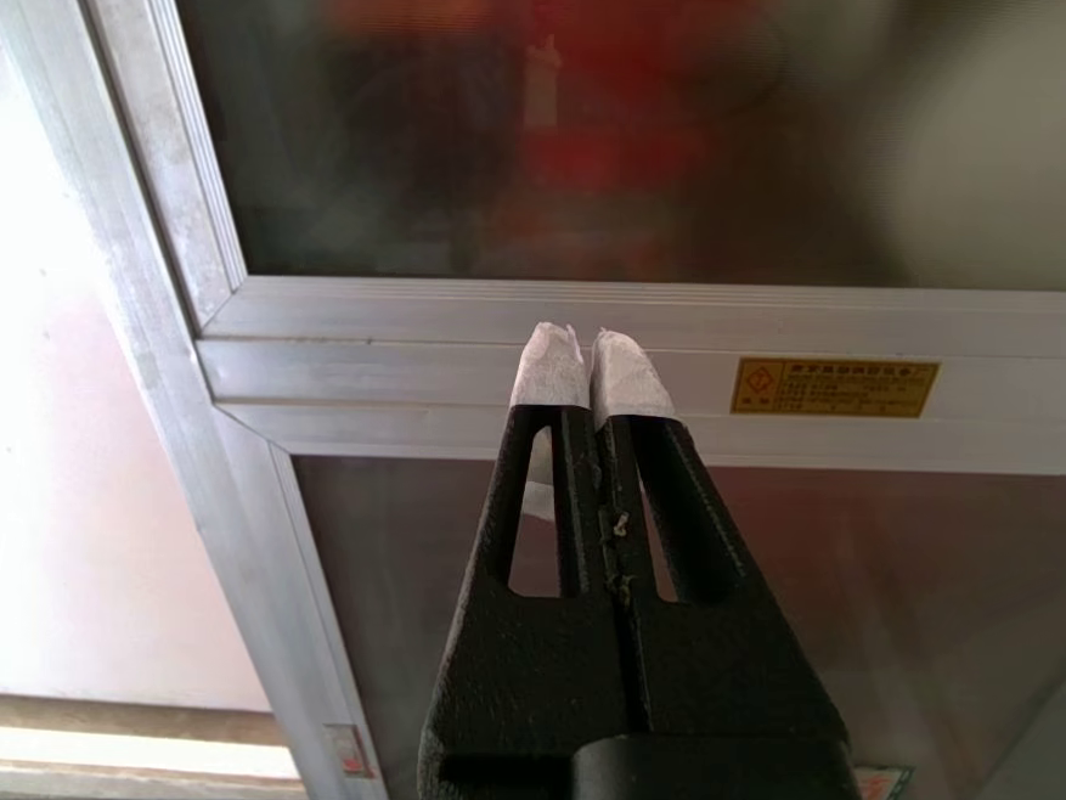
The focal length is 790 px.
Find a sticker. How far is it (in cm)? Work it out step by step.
Location: (788, 386)
Edge pixels: (735, 383), (929, 389)
Size in the image = √((929 - 735)² + (389 - 383)²) = 194 px
Actual size ≈ 9.0 cm
Distance = focal length × actual size / size in the image = 790 × 9.0 / 194 = 36.6 cm
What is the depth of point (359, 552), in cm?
47.7
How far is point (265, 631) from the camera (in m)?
0.538
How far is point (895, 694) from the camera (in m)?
0.527
